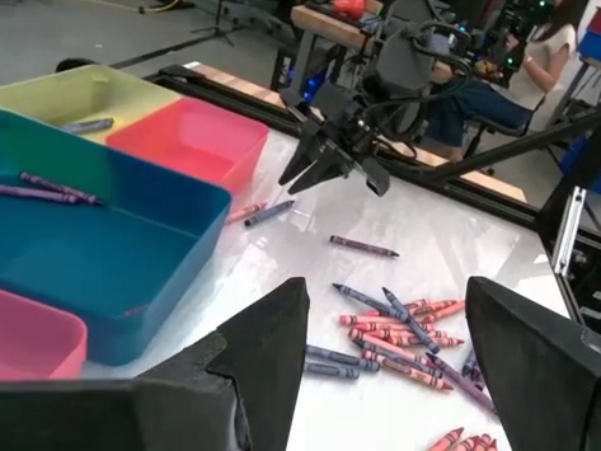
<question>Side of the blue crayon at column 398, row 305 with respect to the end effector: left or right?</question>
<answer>right</answer>
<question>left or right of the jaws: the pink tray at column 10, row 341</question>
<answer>left</answer>
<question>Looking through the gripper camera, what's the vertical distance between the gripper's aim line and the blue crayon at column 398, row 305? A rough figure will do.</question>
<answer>down 0.18 metres</answer>
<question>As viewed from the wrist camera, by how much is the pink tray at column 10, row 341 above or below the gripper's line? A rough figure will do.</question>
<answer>down 0.11 metres</answer>
